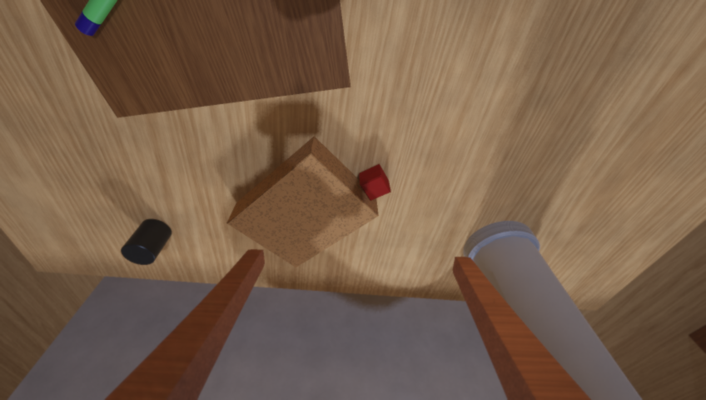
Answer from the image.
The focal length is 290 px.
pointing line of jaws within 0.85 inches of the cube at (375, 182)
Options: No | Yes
No
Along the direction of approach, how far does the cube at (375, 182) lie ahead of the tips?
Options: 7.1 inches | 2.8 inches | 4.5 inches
7.1 inches
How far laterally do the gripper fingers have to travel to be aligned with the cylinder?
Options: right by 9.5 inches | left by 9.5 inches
left by 9.5 inches
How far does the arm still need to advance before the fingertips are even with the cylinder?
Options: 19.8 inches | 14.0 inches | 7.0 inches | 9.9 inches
7.0 inches
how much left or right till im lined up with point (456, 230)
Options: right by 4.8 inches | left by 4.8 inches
right by 4.8 inches
